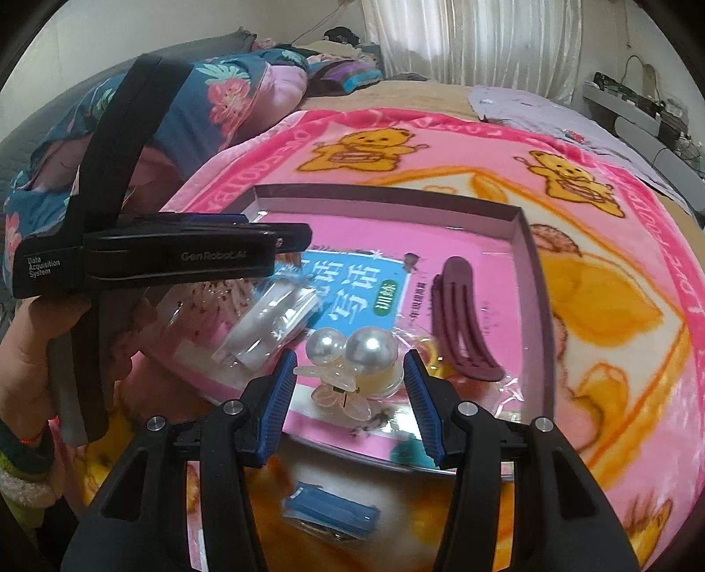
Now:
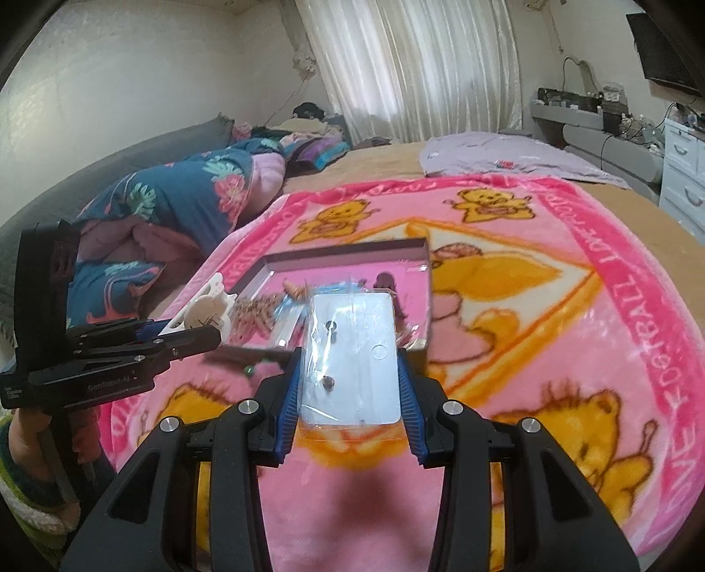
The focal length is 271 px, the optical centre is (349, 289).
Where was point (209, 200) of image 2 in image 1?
[198, 108]
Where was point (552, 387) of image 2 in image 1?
[637, 505]
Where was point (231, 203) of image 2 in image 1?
[227, 112]
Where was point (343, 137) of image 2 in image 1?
[377, 66]
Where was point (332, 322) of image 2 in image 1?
moved
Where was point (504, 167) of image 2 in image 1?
[574, 139]
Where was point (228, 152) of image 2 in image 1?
[237, 57]
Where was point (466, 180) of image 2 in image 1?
[536, 139]
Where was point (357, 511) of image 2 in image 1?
out of view
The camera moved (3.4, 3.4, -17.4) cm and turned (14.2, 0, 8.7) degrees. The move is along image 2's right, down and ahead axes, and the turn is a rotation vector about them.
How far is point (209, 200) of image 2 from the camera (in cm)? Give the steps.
In image 1: (198, 108)
Lens distortion: too large to triangulate
Depth by eye ≈ 60.4 cm
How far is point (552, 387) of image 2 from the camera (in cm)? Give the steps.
In image 1: (637, 505)
Lens distortion: too large to triangulate
Depth by eye ≈ 18.7 cm
